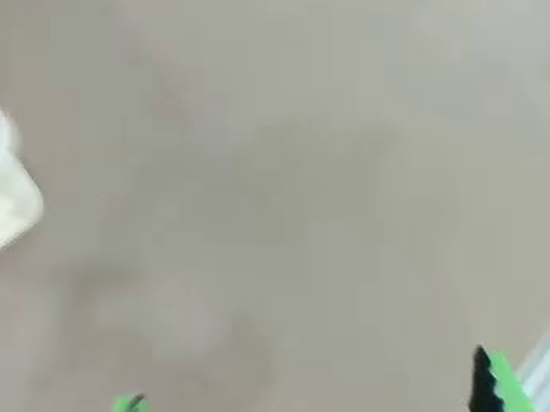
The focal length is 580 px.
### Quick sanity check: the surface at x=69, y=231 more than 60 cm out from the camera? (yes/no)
no

